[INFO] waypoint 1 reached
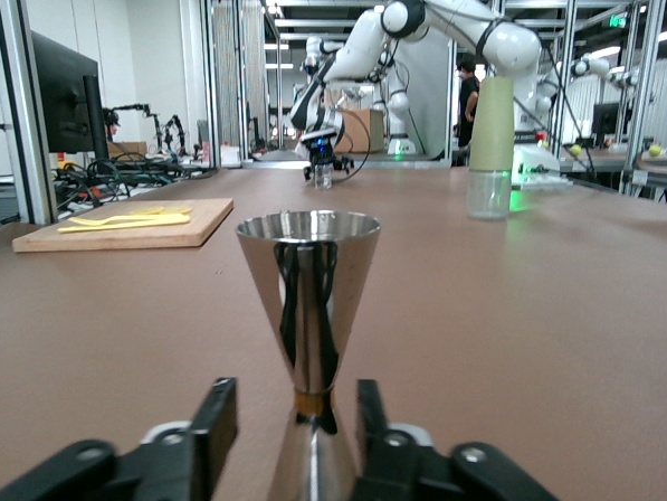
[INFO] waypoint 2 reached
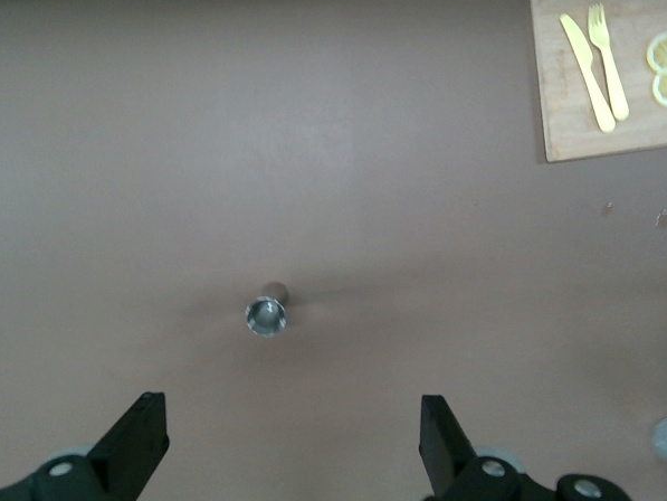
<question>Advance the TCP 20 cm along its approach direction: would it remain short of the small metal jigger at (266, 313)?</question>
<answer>Yes</answer>
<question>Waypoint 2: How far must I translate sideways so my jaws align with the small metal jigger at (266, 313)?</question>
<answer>To line the gripper up with the small metal jigger at (266, 313), it needs to move 6.1 cm left.</answer>
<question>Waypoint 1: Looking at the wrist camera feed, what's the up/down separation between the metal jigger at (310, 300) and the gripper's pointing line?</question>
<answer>The vertical component of the metal jigger at (310, 300)'s offset from the gripper axis, in the wrist image, is 4.8 cm up.</answer>
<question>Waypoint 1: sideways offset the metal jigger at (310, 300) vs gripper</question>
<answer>Seen from the wrist camera, the metal jigger at (310, 300) is offset from the fingertips by 0.7 cm right.</answer>
